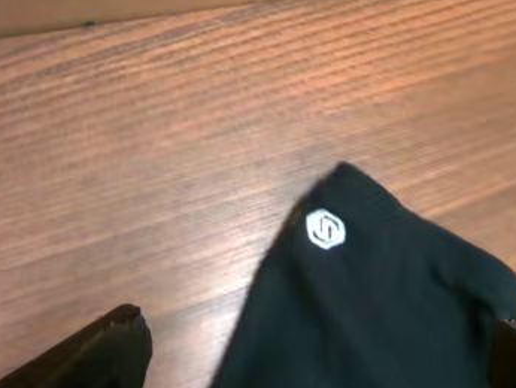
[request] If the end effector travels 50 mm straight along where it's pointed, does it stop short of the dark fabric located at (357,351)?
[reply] yes
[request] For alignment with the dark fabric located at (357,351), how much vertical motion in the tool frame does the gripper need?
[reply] The gripper's vertical error to the dark fabric located at (357,351), expressed in its own frame, is 125 mm down.
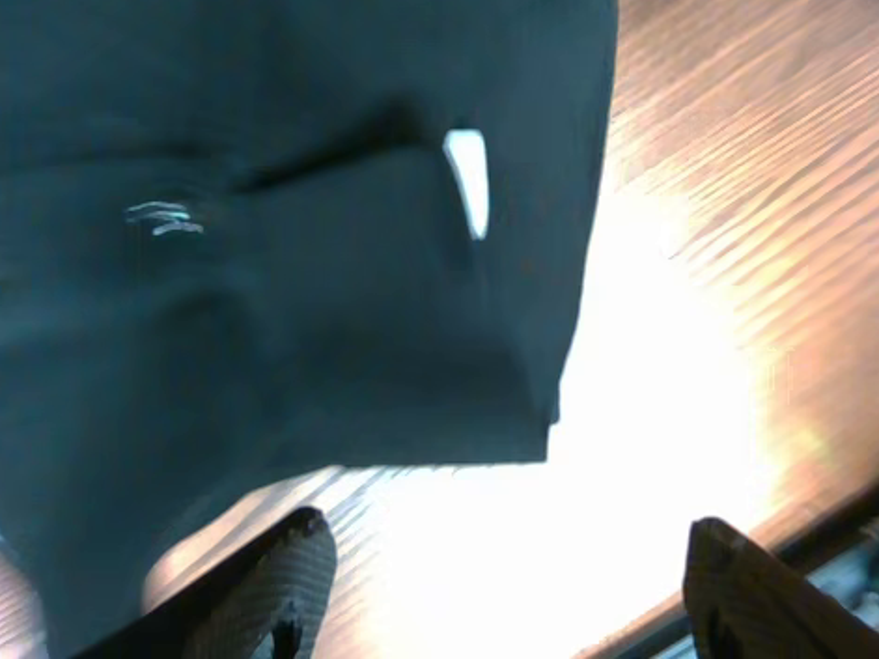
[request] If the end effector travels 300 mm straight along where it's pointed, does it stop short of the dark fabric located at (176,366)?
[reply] no
